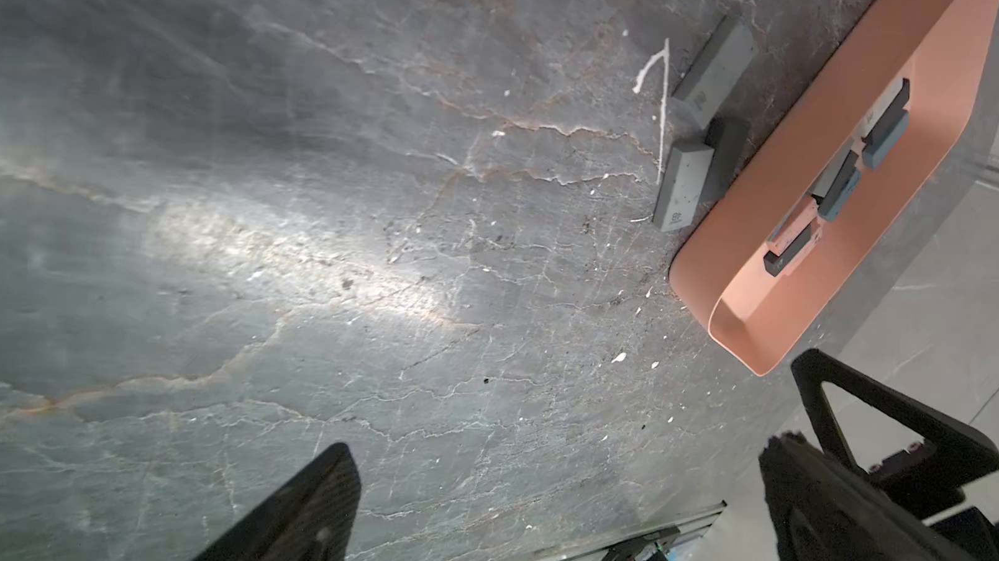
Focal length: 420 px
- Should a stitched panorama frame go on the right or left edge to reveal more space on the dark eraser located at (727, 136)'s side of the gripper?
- right
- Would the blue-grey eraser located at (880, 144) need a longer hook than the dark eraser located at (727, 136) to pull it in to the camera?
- yes
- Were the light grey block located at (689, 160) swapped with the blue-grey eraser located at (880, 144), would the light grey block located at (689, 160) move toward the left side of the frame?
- no
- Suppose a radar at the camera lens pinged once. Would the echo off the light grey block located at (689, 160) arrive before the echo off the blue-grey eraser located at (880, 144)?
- yes
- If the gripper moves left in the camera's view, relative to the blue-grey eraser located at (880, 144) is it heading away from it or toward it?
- away from it
